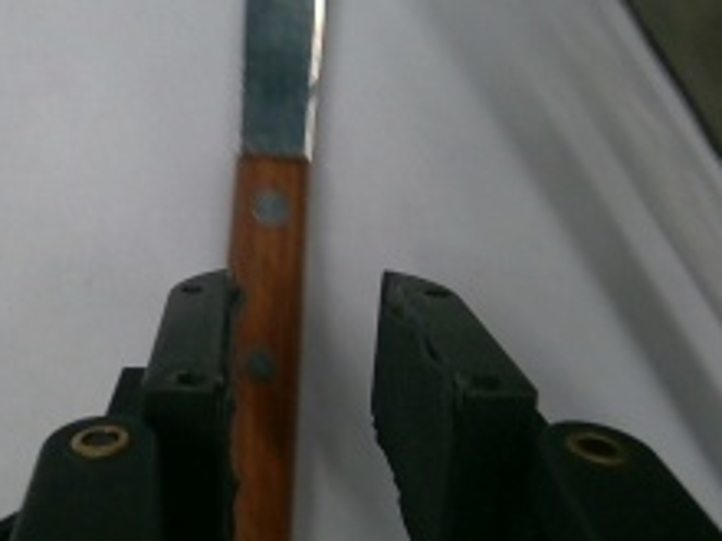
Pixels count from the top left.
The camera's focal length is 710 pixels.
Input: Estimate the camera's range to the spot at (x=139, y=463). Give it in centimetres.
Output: About 6.4 cm.
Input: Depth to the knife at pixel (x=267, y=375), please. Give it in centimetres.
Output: About 11.9 cm.
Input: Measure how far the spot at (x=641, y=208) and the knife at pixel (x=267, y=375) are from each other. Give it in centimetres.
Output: About 7.3 cm.
